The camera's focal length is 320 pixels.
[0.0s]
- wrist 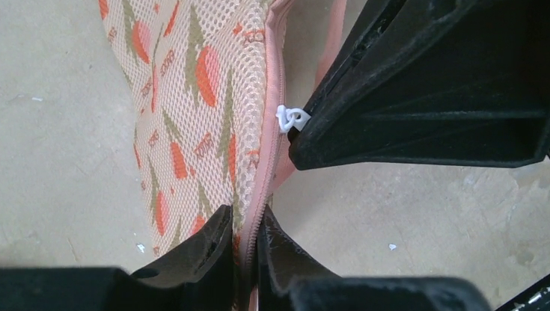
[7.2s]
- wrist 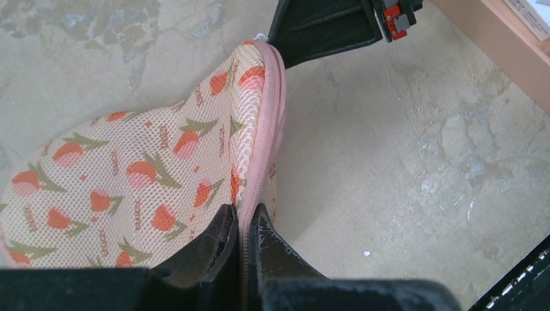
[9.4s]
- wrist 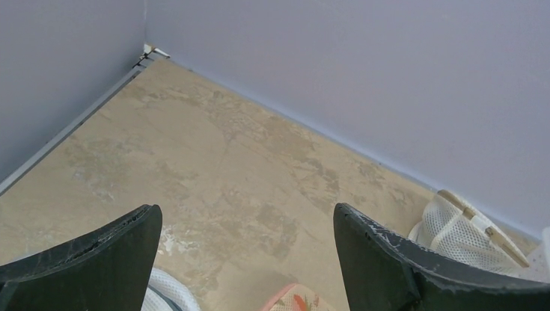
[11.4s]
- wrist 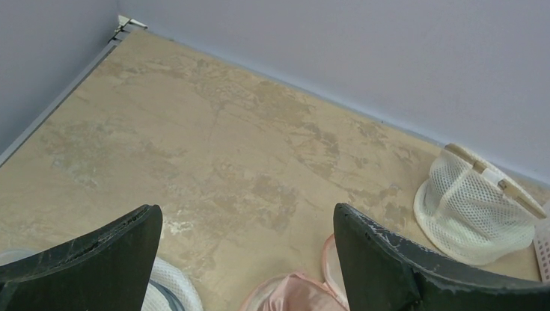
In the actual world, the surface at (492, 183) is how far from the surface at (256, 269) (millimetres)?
344
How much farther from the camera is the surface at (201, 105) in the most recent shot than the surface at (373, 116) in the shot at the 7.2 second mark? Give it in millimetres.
252
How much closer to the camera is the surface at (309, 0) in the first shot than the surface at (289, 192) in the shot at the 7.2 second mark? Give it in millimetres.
49
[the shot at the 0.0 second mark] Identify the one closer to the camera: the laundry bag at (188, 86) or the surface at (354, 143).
surface at (354, 143)
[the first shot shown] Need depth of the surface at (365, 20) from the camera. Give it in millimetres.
98
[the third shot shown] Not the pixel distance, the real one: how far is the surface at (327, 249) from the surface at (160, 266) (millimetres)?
258
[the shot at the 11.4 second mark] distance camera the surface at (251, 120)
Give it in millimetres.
562
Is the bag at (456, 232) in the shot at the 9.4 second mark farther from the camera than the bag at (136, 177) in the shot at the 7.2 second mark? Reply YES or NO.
YES
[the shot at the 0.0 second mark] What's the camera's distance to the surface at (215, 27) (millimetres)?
148
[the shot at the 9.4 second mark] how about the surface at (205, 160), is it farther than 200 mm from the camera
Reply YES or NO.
YES
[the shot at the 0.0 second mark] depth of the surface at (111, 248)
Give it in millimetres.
268
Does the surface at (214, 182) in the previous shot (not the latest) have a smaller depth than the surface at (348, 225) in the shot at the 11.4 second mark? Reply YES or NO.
NO
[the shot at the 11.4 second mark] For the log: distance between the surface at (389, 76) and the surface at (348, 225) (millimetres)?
534
